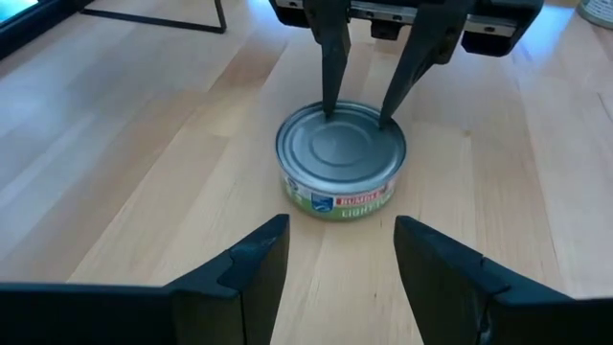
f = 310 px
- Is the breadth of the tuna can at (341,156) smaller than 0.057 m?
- Nope.
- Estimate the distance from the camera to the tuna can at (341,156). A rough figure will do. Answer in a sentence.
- The tuna can at (341,156) appears at a camera distance of 0.19 m.
